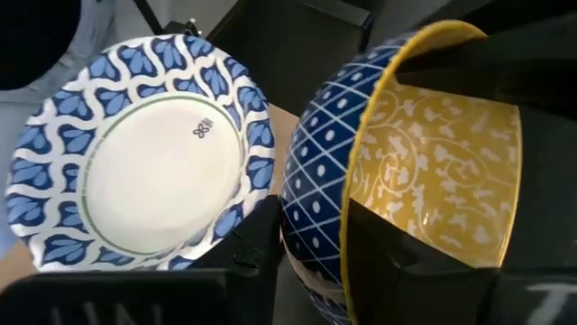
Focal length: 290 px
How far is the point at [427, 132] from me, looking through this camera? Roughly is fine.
approximately 6 in

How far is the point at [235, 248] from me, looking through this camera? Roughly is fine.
approximately 3 in

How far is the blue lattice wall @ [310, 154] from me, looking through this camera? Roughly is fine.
approximately 3 in

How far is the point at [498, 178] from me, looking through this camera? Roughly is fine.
approximately 5 in

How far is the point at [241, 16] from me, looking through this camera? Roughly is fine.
approximately 15 in

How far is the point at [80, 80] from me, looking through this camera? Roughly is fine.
approximately 9 in

